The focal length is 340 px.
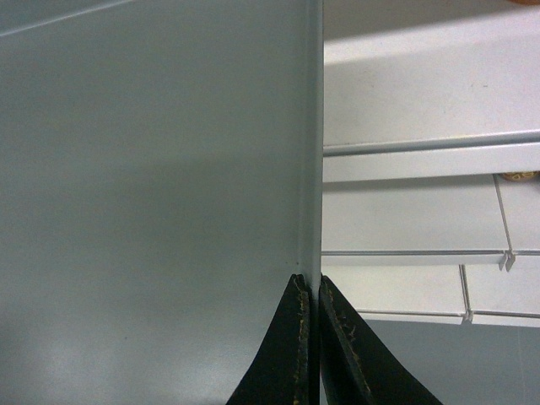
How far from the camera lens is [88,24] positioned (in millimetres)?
190

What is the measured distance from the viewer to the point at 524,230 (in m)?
0.516

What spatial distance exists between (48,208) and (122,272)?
56mm

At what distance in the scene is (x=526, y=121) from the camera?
27.0 centimetres

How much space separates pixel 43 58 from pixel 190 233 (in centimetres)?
15.8

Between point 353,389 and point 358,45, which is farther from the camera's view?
point 358,45

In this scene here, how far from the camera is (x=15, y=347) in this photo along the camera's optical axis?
134 mm

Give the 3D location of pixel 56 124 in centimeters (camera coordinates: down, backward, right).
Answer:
(-4.3, -17.2, -11.3)

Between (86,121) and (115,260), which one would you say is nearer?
(115,260)

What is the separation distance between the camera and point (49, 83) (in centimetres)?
18.6

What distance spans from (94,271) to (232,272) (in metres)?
0.059

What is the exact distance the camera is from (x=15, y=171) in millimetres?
170

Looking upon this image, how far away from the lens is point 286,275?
0.111 metres

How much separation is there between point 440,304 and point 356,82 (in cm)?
57.5

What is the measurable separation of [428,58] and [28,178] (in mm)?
331

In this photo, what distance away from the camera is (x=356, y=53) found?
1.118ft

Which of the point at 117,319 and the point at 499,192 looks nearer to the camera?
the point at 117,319

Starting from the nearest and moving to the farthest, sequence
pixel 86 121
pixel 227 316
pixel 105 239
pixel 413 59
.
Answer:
pixel 227 316 → pixel 105 239 → pixel 86 121 → pixel 413 59

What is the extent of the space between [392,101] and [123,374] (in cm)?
29.4

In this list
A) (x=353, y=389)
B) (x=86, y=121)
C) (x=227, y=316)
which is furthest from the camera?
(x=86, y=121)

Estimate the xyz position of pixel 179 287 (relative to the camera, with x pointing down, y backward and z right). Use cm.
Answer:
(2.9, -12.0, -3.5)

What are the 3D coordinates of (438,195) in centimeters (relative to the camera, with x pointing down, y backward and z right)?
(-2.1, -56.7, 27.3)

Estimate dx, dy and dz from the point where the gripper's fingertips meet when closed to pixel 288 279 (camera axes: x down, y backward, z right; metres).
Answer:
(0.001, -0.010, -0.005)

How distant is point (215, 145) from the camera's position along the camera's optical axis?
0.136 m

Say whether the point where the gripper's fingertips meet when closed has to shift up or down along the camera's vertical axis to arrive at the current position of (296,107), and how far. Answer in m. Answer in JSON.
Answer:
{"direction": "up", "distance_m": 0.062}

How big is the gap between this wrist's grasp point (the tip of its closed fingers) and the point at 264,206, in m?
0.034

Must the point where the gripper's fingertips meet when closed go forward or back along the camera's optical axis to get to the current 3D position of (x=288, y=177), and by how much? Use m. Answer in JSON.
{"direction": "forward", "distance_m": 0.021}
